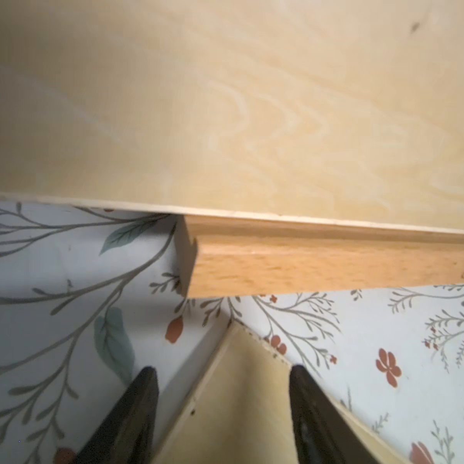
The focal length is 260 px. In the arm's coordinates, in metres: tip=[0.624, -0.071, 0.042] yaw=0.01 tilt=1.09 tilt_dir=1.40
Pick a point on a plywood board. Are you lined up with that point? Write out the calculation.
Plywood board: pixel (233, 424)
Where the gripper would land if lowered vertically: (210, 383)
Gap right in the picture ~ 0.010 m
Gap up in the picture ~ -0.013 m
Picture right, in the arm's axes = (cos(yaw), sin(yaw)) = (cos(0.01), sin(0.01)) = (1.000, 0.010)
Picture up, in the arm's axes = (-sin(yaw), cos(yaw)) = (-0.010, 1.000)
Move = gap right * picture right + gap up * picture up = 0.010 * (1.000, 0.010) + (-0.013) * (-0.010, 1.000) = (0.010, -0.013) m
Goal = tip + move = (0.624, -0.071) + (0.010, -0.013) = (0.634, -0.084) m
Distance to move = sqrt(0.010**2 + (-0.013)**2) = 0.016 m
Lined up (within 0.02 m)? 0.016 < 0.02, so yes
